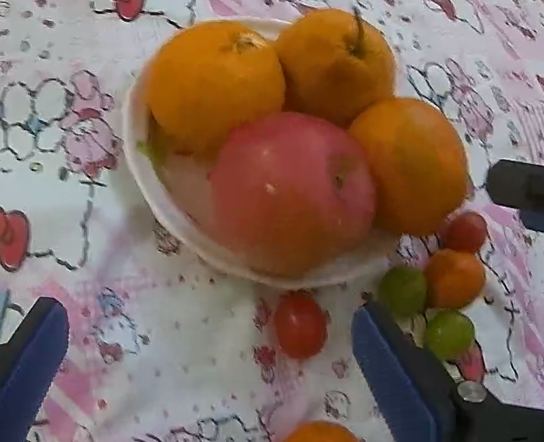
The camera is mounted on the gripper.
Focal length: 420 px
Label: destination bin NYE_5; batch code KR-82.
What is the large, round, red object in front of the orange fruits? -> It appears to be a red apple.
How far off is the surface at [537, 42] from whoever took this picture? -> 0.440 m.
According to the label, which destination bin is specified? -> The specified destination bin is NYE_5.
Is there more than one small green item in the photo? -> Yes, there is more than one small green item in the photo.
What is the true 3D distance from the red apple near [290, 193] to the white plate near [169, 206]? -> 0.075 m.
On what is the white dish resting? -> On a patterned cloth.
What depth does the camera see the red apple near [290, 193] at? -> 0.179 m.
